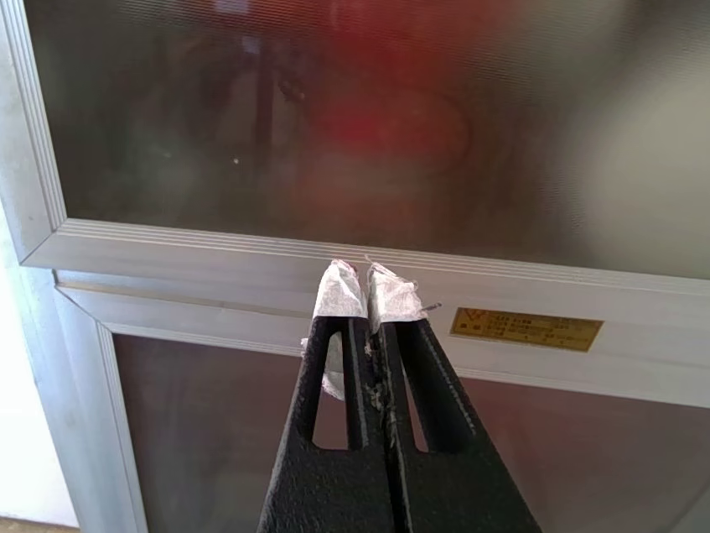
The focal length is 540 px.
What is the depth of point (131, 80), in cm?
28.2
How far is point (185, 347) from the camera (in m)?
0.363
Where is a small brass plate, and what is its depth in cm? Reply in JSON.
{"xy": [526, 328], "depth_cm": 32.7}
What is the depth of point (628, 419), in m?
0.371
